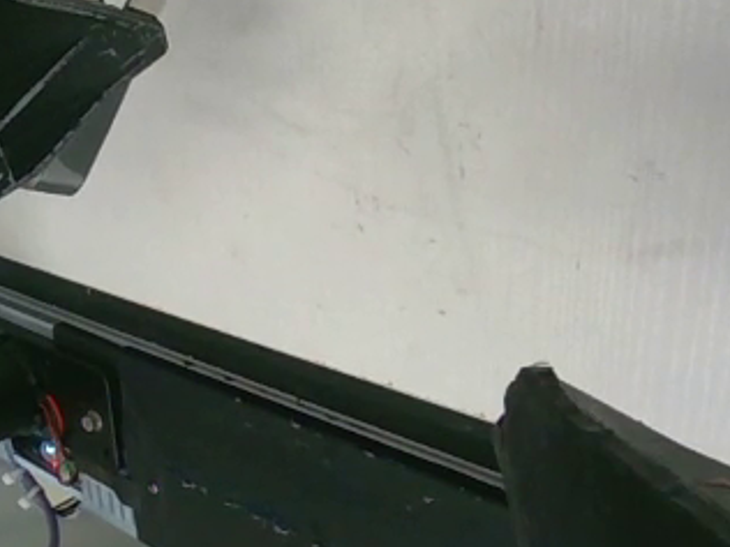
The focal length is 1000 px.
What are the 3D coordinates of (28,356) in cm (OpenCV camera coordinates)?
(-22.1, 5.5, 63.0)

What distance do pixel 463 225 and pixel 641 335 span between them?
77 mm

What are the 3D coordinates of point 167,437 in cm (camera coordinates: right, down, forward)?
(-11.4, 9.4, 56.0)

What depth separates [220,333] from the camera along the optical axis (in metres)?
0.51

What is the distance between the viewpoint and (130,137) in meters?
0.51

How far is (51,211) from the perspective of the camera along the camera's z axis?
57.6 centimetres

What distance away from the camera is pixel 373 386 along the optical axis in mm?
453

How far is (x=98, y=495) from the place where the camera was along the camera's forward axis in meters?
0.63

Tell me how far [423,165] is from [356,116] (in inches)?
1.43

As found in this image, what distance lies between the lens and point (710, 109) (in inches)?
12.67

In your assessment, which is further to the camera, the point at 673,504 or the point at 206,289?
the point at 206,289

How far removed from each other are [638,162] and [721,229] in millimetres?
33

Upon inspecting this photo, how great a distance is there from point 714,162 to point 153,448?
365 mm

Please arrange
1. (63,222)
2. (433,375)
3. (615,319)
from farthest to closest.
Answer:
(63,222) > (433,375) > (615,319)

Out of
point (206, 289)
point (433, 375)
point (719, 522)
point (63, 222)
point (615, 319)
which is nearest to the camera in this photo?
point (719, 522)

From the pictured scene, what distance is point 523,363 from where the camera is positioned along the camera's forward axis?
393mm

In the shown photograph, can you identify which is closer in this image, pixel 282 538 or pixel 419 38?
pixel 419 38

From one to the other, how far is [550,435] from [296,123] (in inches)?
12.34

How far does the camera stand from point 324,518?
49.1 centimetres

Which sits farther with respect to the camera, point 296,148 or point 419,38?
point 296,148

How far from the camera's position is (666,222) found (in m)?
0.34

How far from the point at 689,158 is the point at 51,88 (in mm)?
201

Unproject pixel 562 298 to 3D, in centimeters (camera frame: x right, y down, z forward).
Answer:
(6.9, 0.9, 37.4)
